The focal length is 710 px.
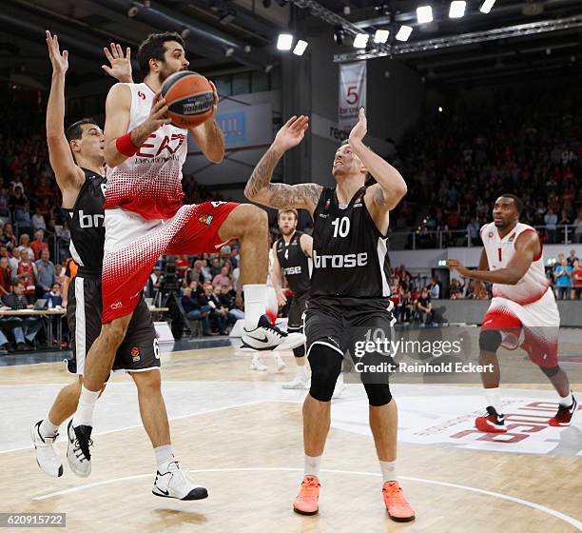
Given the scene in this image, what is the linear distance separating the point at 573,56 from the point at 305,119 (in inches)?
1072

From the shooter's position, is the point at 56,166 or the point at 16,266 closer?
the point at 56,166

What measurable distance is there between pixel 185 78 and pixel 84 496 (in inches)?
92.5

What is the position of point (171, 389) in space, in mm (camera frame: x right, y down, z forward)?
(-1408, 1453, 8430)

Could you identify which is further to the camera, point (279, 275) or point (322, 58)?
point (322, 58)

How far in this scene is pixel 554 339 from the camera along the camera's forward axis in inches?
240

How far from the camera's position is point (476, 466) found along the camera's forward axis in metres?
4.68

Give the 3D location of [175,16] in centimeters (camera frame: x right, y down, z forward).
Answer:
(-307, -663, 1897)

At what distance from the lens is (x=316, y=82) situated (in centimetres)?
2412

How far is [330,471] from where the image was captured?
4.59 metres

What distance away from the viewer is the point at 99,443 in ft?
17.7

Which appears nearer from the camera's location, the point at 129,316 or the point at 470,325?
the point at 129,316

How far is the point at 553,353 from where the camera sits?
6.06 m

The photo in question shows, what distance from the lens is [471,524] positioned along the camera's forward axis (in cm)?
349

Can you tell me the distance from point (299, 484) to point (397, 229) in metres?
24.4

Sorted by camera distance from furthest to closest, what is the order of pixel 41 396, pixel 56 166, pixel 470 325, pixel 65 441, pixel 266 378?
1. pixel 470 325
2. pixel 266 378
3. pixel 41 396
4. pixel 65 441
5. pixel 56 166

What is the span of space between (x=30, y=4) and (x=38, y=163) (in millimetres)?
4222

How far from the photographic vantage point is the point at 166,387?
8570mm

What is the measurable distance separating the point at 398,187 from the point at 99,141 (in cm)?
203

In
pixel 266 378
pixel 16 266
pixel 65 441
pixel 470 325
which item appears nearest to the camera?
pixel 65 441

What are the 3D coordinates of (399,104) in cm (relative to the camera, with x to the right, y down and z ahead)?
(460, -686, 3020)

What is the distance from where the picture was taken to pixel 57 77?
4129 millimetres

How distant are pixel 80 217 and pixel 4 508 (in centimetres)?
169
